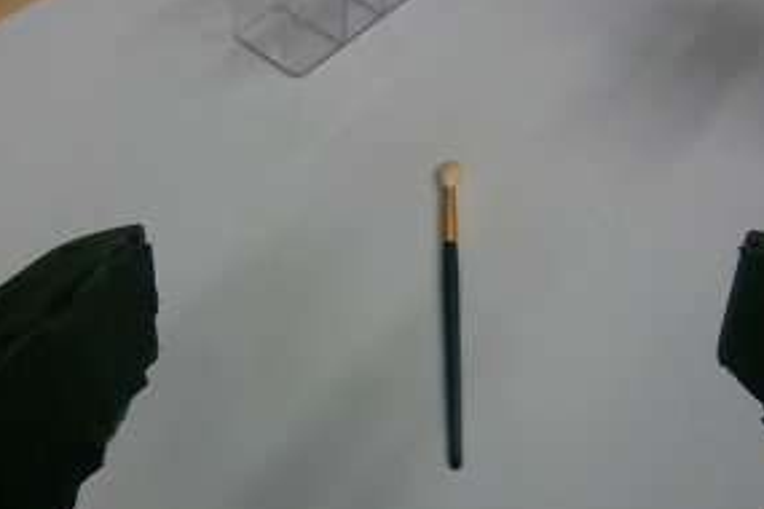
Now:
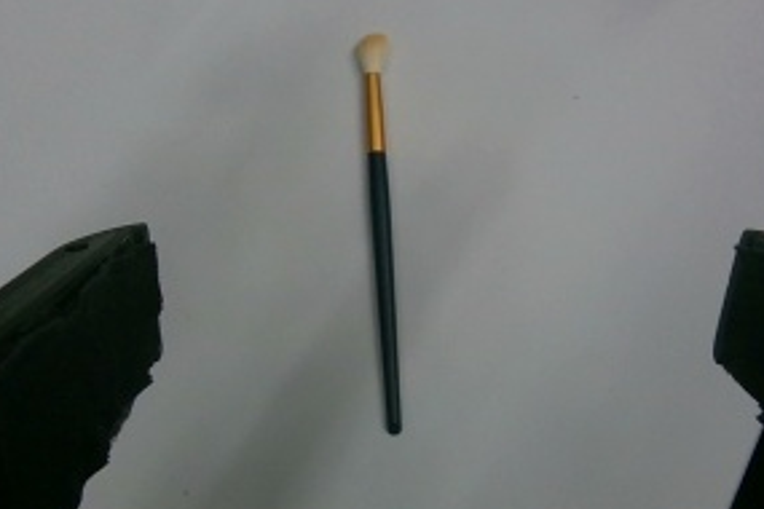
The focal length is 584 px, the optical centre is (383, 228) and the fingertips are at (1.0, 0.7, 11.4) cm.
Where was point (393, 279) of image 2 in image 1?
[459, 340]
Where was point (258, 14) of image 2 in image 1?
[364, 142]
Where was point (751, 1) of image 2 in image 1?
[749, 159]
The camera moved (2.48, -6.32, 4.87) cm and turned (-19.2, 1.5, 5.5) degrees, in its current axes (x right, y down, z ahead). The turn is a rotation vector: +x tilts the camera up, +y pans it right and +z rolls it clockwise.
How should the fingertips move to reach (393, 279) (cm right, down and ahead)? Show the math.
Match in image 1: (459, 340)
Lens distortion: small
Corrected for the turn = (459, 340) rotated by (19.2, -1.5, -5.5) degrees = (444, 136)
Shift in y = 136 - 279 = -143 px
Pixels from centre = 136 - 228 = -92 px
Depth = (focal length × move down - pixels from centre × move ahead) / shift = (584 × (-6.32) - (-92) × 4.87) / (-143) = (-3690.88 - (-448.04)) / (-143) = -3242.84 / (-143) = 22.7 cm
Right of the camera = (x - centre x) × depth / focal length = (393 - 383) × 22.7 / 584 = 0.4 cm
Down from the camera = (y - centre y) × depth / focal length = (279 - 228) × 22.7 / 584 = 2.0 cm
Offset = (right, down, depth) - fingertips = (0.4, 2.0, 22.7) - (1.0, 0.7, 11.4) = (-0.6, 1.3, 11.3) cm
Between the fingers? no
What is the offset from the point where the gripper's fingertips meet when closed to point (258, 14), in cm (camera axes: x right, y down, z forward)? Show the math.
Match in image 1: (364, 142)
Lens distortion: small
Corrected for the turn = (364, 142) rotated by (19.2, -1.5, -5.5) degrees = (326, -74)
Shift in y = -74 - 14 = -88 px
Pixels from centre = -74 - 228 = -302 px
Depth = (focal length × move down - pixels from centre × move ahead) / shift = (584 × (-6.32) - (-302) × 4.87) / (-88) = (-3690.88 - (-1470.74)) / (-88) = -2220.14 / (-88) = 25.2 cm
Right of the camera = (x - centre x) × depth / focal length = (258 - 383) × 25.2 / 584 = -5.4 cm
Down from the camera = (y - centre y) × depth / focal length = (14 - 228) × 25.2 / 584 = -9.2 cm
Offset = (right, down, depth) - fingertips = (-5.4, -9.2, 25.2) - (1.0, 0.7, 11.4) = (-6.4, -9.9, 13.8) cm
Between the fingers? no
